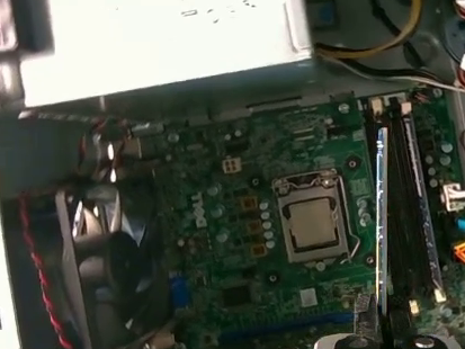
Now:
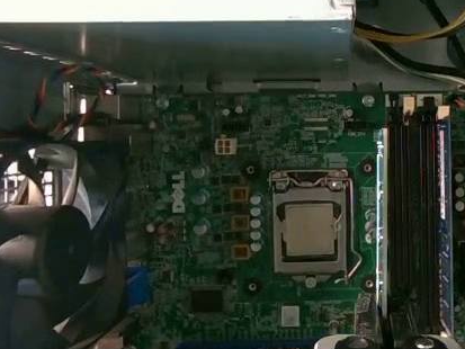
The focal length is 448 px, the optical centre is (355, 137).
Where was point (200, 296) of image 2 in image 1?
[231, 293]
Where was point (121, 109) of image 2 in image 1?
[141, 149]
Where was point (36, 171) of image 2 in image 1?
[89, 208]
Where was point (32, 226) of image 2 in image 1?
[97, 250]
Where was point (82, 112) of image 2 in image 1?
[111, 155]
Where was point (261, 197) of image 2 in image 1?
[268, 202]
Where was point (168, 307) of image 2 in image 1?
[205, 307]
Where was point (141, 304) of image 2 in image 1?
[183, 307]
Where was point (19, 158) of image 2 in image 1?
[81, 200]
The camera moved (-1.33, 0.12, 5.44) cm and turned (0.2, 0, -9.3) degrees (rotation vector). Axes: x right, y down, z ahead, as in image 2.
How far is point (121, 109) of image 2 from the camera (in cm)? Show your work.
Same point in image 1: (141, 149)
Lens distortion: small
Corrected for the turn = (141, 149) rotated by (-0.2, 0, 9.3) degrees = (142, 116)
Disparity in x = 142 - 121 = 21 px
Pixels from centre = 142 - 355 = -213 px
Depth = (focal length * move right - pixels from centre * move ahead) / disparity = (448 * (-1.33) - (-213) * 5.44) / 21 = (-595.84 - (-1158.72)) / 21 = 562.88 / 21 = 26.8 cm
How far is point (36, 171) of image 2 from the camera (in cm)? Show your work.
Same point in image 1: (89, 208)
Lens distortion: too large to triangulate
Depth ≈ 18.1 cm
